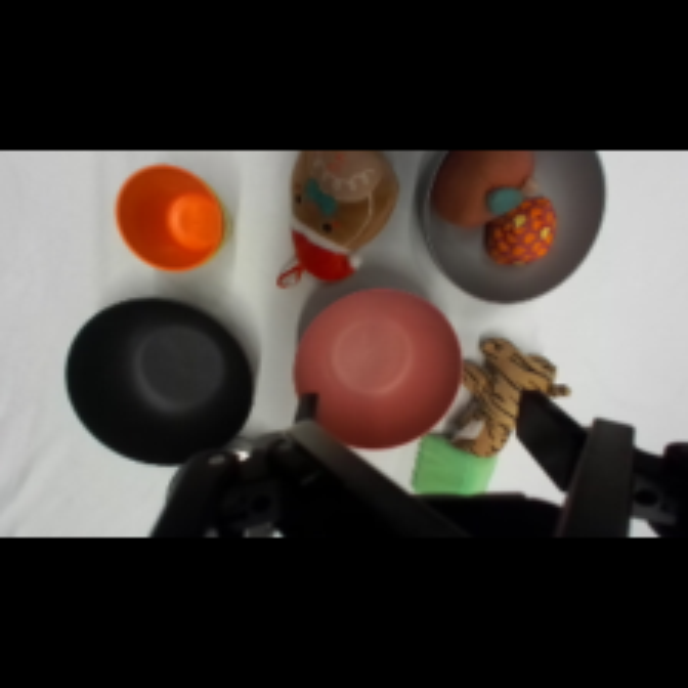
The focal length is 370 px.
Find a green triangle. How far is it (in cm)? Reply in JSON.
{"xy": [453, 465], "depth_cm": 44.3}
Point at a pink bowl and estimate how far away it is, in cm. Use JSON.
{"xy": [379, 367], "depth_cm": 44.0}
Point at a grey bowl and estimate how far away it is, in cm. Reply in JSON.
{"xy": [572, 231], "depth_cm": 38.8}
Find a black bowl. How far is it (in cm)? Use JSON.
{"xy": [158, 379], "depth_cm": 41.9}
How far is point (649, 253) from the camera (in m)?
0.439
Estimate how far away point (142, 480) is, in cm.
45.3
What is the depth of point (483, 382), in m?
0.423
